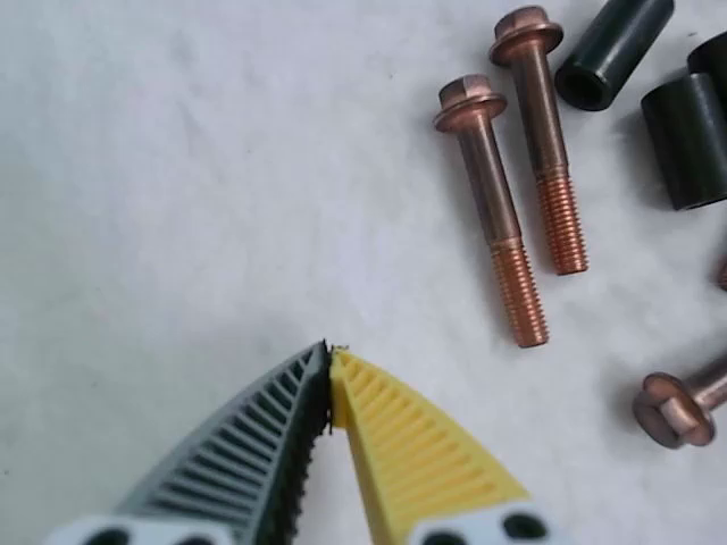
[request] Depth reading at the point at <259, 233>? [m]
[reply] 0.160 meters
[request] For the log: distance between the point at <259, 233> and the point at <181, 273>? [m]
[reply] 0.028 meters
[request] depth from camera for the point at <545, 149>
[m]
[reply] 0.148 meters
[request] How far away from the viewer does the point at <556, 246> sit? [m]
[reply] 0.149 meters
